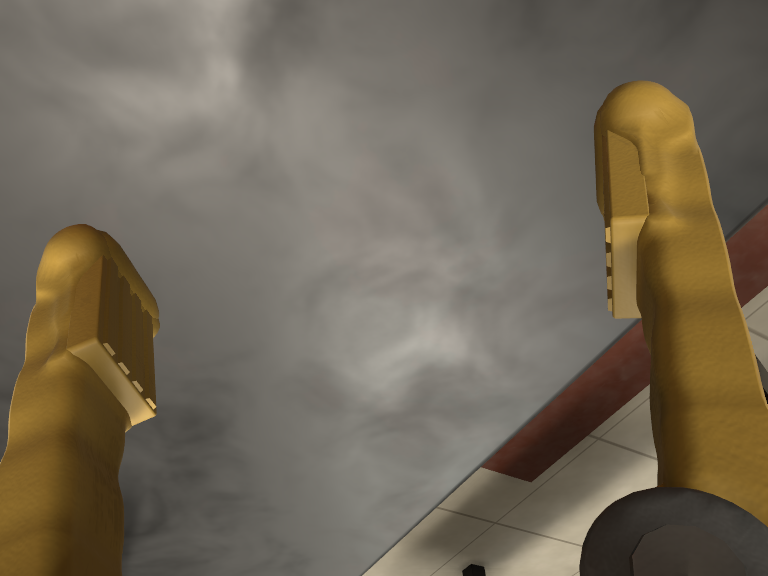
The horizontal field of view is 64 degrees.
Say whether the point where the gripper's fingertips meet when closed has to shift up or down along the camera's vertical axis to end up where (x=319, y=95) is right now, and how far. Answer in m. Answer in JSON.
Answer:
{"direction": "up", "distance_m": 0.054}

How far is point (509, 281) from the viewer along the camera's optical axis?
0.290 metres

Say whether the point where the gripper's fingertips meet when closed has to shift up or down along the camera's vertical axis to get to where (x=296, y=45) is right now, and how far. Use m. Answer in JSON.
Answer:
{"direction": "up", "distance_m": 0.068}

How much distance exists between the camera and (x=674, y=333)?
0.076 meters

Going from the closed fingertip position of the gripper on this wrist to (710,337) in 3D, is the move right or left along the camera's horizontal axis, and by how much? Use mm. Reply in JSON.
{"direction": "right", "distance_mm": 45}

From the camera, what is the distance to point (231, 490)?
0.386m

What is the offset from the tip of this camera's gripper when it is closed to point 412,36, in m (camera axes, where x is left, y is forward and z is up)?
(-0.016, 0.081, 0.071)

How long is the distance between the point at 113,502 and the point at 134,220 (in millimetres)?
184

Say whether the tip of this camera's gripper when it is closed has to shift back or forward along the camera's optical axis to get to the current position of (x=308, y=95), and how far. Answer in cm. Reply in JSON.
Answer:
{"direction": "forward", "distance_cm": 9.2}

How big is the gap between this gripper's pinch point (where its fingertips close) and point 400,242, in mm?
138

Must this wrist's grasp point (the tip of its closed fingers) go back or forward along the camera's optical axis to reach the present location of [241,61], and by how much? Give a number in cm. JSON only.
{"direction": "forward", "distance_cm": 8.3}

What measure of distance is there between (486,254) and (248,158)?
0.368 ft

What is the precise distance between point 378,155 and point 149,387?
0.497 ft

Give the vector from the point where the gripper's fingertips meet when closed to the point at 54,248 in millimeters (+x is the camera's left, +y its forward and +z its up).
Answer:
(60, -11, -9)

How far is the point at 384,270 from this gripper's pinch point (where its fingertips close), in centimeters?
14.7

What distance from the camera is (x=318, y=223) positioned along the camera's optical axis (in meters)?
0.263

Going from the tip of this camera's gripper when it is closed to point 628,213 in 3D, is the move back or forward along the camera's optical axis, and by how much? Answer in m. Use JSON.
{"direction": "back", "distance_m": 0.041}

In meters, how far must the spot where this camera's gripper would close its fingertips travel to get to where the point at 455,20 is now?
0.113

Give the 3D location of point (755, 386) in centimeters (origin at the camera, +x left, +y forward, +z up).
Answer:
(-4.1, 6.8, -1.1)

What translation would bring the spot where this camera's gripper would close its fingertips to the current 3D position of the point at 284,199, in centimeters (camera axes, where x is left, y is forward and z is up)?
(3.5, 12.0, 2.0)
